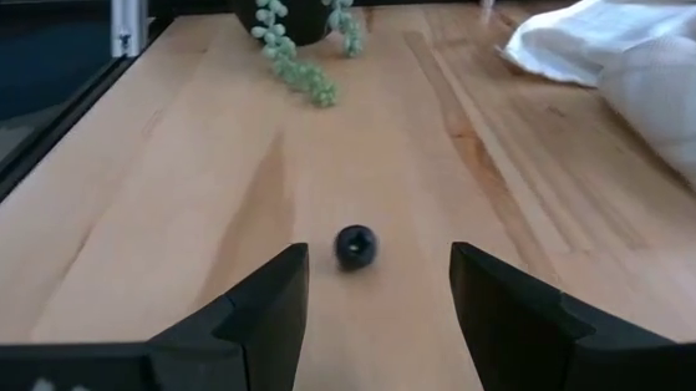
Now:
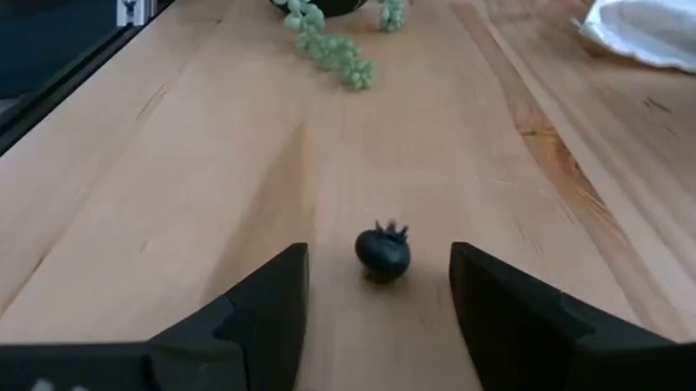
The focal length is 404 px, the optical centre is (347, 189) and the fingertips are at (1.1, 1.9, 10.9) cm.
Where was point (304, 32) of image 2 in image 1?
[279, 61]
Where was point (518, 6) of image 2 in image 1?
[458, 33]
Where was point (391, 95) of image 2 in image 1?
[352, 110]
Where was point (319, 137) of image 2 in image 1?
[295, 146]
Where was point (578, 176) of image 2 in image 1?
[490, 165]
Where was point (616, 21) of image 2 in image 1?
[534, 45]
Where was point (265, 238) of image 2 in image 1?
[253, 239]
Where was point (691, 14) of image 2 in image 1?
[585, 40]
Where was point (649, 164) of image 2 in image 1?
[543, 155]
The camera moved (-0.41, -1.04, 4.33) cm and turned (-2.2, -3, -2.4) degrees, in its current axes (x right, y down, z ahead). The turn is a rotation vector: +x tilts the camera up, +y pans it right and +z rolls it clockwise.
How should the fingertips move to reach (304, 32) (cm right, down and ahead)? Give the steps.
Match in image 1: (279, 61)
Lens distortion: small
With the camera's turn undone = (279, 61) rotated by (2.2, 3, 2.4) degrees = (306, 42)
Parallax in y = 42 − 32 = 10 px
Pixels from centre = 42 − 189 = -147 px
Depth = (focal length × move down − pixels from centre × move ahead) ÷ parallax = (404 × (-1.04) − (-147) × 4.33) ÷ 10 = (-420.16 − (-636.51)) ÷ 10 = 216.35 ÷ 10 = 21.6 cm
Right of the camera = (x − centre x) × depth ÷ focal length = (304 − 347) × 21.6 ÷ 404 = -2.3 cm
Down from the camera = (y − centre y) × depth ÷ focal length = (32 − 189) × 21.6 ÷ 404 = -8.4 cm
Offset = (right, down, depth) − fingertips = (-2.3, -8.4, 21.6) − (1.1, 1.9, 10.9) = (-3.4, -10.3, 10.7) cm
Between the fingers? no
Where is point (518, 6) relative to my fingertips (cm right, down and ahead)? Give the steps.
Match in image 1: (458, 33)
Lens distortion: small
With the camera's turn undone = (458, 33) rotated by (2.2, 3, 2.4) degrees = (490, 18)
Parallax in x = 490 − 518 = -28 px
Pixels from centre = 490 − 347 = 143 px
Depth = (focal length × move right − pixels from centre × move ahead) ÷ parallax = (404 × (-0.41) − 143 × 4.33) ÷ (-28) = (-165.64 − 619.19) ÷ (-28) = -784.83 ÷ (-28) = 28.0 cm
Right of the camera ≈ 12.0 cm
Down from the camera ≈ -12.8 cm
Offset = (right, down, depth) − fingertips = (12.0, -12.8, 28.0) − (1.1, 1.9, 10.9) = (10.9, -14.7, 17.1) cm
Between the fingers? no
